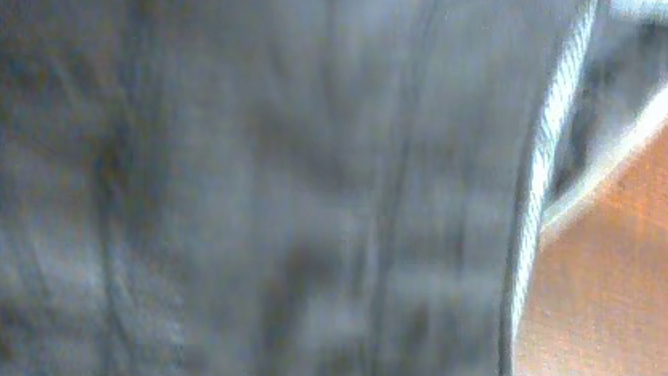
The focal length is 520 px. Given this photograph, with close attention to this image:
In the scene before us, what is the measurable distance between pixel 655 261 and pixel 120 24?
19.8cm

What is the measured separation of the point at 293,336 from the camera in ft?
0.551

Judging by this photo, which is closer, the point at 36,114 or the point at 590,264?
the point at 36,114

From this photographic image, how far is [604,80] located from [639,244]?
62 mm

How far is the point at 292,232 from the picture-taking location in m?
0.167

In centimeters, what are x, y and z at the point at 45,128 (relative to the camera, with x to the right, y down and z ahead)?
(-8.1, -1.6, 15.8)

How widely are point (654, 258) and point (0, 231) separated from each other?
217mm

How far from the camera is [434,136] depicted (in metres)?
0.170

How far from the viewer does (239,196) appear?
165 mm

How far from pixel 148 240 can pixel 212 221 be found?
1.9 cm

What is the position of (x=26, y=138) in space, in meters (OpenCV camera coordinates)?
(-0.086, -0.014, 0.157)

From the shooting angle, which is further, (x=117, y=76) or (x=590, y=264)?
(x=590, y=264)

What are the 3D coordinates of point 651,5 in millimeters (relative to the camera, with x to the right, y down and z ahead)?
(111, -64, 175)

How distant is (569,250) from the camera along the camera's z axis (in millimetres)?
179

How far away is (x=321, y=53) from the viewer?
165 millimetres

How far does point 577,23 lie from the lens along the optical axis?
0.172 meters

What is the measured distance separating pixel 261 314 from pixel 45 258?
0.210ft

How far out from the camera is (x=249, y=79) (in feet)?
0.536

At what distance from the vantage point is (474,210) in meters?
0.172

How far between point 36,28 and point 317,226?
0.096 meters
